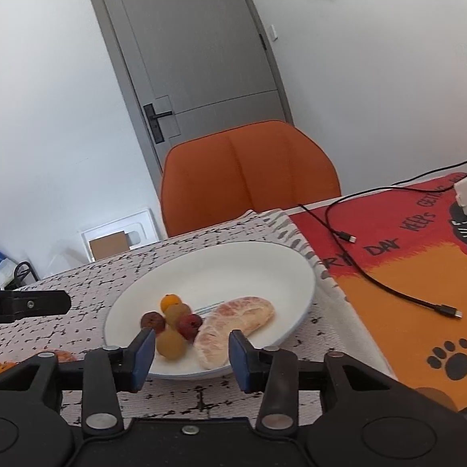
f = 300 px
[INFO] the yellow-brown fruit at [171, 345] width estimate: 3.0 centimetres.
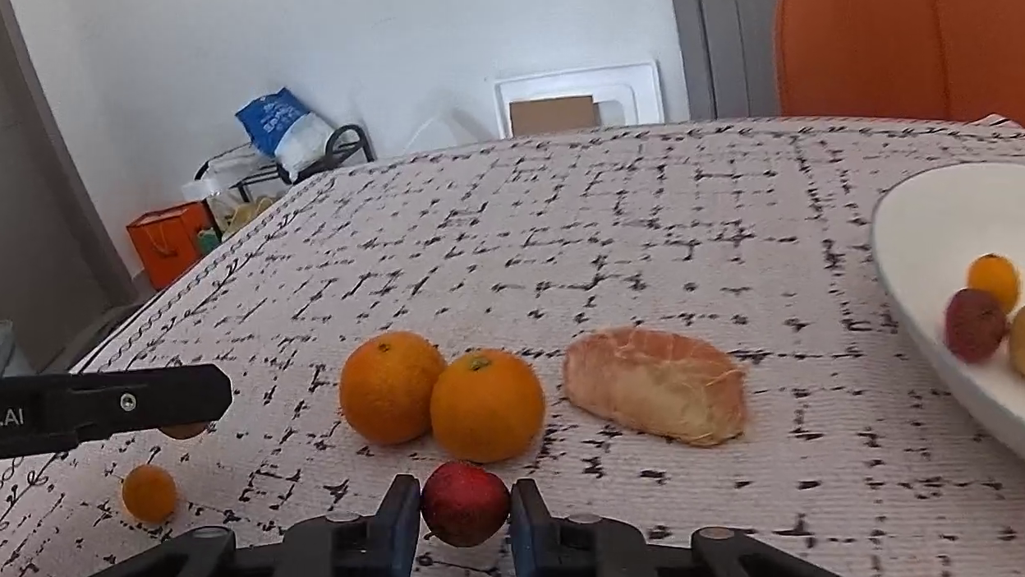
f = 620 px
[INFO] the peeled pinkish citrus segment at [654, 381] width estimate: 3.5 centimetres.
